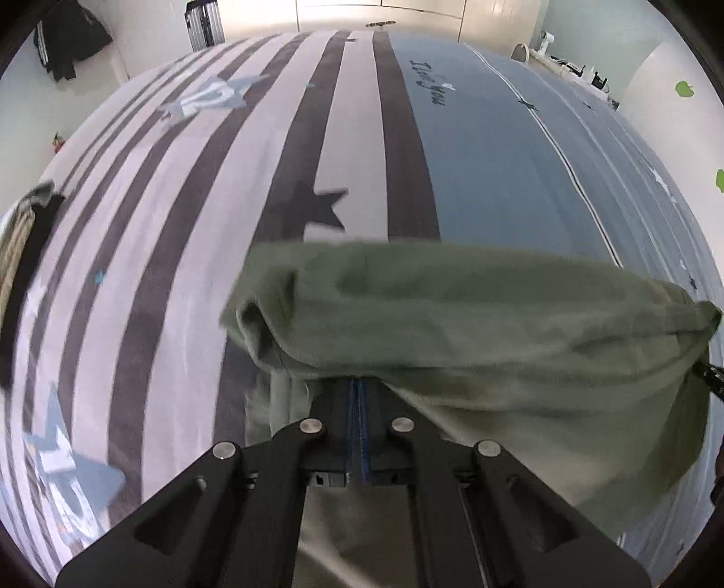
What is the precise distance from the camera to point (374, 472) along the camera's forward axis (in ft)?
0.202

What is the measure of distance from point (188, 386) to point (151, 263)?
0.307ft

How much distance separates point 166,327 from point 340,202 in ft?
0.454

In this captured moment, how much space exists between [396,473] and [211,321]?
12.8 centimetres

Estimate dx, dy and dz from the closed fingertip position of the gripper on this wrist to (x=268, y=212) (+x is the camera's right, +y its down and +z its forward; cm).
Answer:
(-6.0, -9.3, 4.4)

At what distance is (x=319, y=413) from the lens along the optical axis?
8.3 cm

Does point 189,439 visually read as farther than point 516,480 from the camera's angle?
Yes

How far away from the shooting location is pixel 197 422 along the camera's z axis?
0.120 meters

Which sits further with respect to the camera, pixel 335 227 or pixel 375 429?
pixel 335 227

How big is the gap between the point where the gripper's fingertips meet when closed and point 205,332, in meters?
0.088

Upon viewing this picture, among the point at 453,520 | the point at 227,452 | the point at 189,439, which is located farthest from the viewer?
the point at 189,439

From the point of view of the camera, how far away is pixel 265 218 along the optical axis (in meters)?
0.172

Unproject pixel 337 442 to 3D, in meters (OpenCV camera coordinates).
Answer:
(-0.006, 0.040, 0.070)

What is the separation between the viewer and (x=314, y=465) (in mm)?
62

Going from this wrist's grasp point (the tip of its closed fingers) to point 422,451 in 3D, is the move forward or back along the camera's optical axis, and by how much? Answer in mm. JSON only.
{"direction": "back", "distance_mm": 68}

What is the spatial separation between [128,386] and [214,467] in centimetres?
12.6

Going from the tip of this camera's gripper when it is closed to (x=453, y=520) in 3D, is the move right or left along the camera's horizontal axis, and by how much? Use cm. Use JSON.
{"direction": "right", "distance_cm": 1.9}

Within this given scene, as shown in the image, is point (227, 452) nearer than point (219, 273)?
Yes

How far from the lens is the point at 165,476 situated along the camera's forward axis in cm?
10.5

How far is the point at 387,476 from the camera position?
0.062 metres

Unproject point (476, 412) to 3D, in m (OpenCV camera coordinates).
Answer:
(0.059, 0.056, 0.121)

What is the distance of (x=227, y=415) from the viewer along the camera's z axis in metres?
0.124

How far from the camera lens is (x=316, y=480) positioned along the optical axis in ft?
0.201

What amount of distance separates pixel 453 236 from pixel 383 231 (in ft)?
0.152

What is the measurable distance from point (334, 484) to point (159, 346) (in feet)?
0.447

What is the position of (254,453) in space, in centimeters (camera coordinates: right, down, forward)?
(-2.8, 4.3, 6.5)

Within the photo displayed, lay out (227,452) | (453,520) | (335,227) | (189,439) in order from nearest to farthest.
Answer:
1. (453,520)
2. (227,452)
3. (189,439)
4. (335,227)
